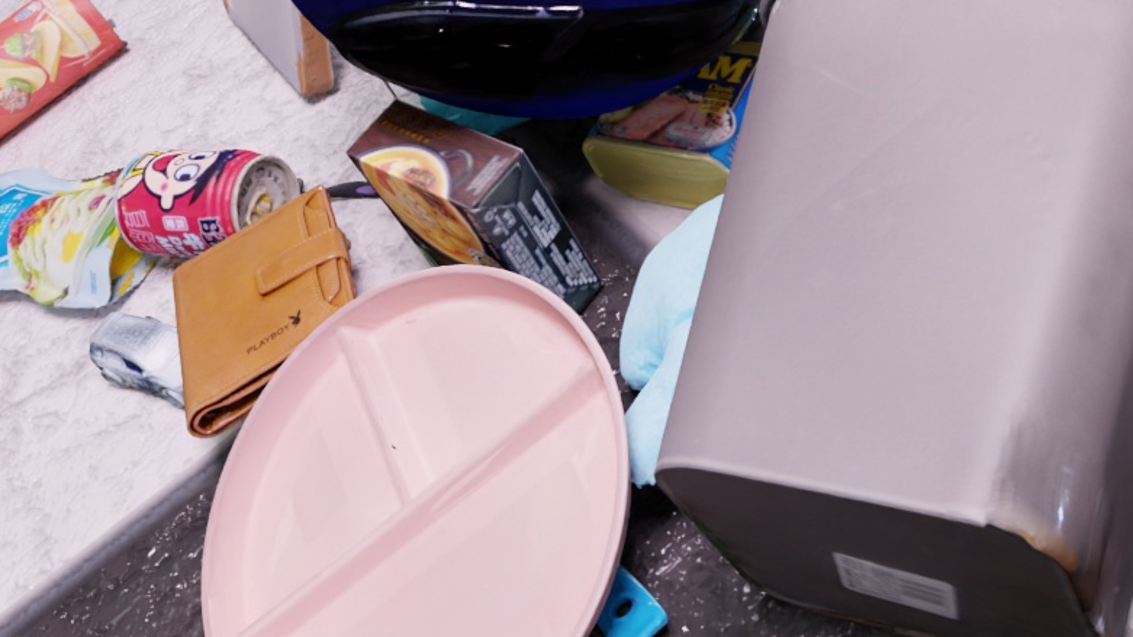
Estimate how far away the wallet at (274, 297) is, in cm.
72.9
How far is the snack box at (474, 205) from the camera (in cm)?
71.4
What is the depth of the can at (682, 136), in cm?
75.1
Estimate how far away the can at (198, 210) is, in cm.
82.0
